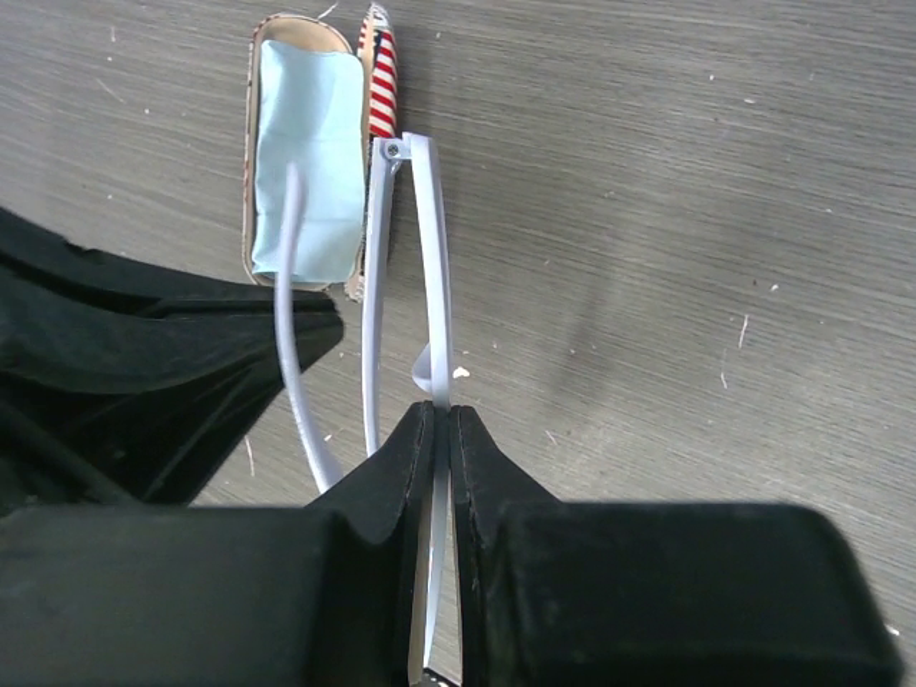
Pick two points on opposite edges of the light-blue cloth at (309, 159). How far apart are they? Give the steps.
Physical size ≈ 13.6 cm
Edges: (306, 282), (313, 53)
Apparent size = √((313 - 306)² + (282 - 53)²) = 229 px
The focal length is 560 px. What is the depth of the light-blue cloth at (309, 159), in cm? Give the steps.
Distance from the camera = focal length × physical size / apparent size = 560 × 13.6 / 229 = 33.3 cm
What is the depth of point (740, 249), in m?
0.275
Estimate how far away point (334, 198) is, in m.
0.338
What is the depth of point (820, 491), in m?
0.271
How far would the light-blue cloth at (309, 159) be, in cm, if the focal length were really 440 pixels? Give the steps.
Distance from the camera = focal length × physical size / apparent size = 440 × 13.6 / 229 = 26.1 cm
